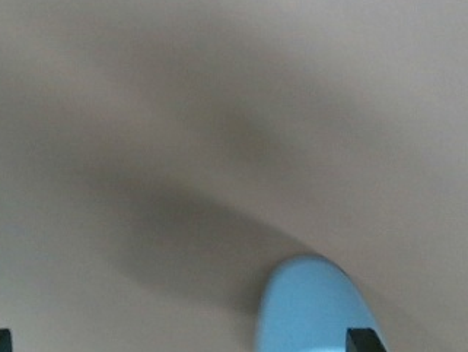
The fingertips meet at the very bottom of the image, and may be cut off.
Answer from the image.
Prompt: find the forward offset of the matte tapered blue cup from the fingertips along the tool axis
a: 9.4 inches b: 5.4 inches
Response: b: 5.4 inches

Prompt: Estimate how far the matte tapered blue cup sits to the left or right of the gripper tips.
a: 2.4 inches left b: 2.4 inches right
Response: b: 2.4 inches right

